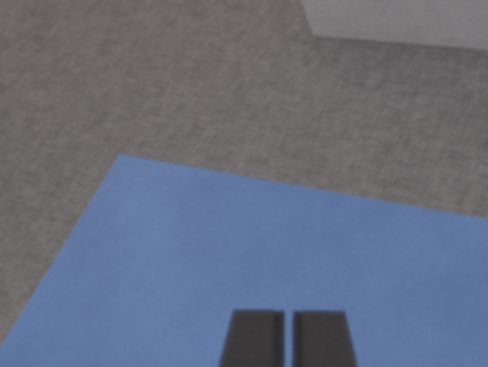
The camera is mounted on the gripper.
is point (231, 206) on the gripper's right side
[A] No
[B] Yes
A
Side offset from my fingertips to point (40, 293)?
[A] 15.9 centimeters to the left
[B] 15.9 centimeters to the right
A
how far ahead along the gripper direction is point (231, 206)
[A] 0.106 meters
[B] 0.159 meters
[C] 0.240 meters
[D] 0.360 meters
D
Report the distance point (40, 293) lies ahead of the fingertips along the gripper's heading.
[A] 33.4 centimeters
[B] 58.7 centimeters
A
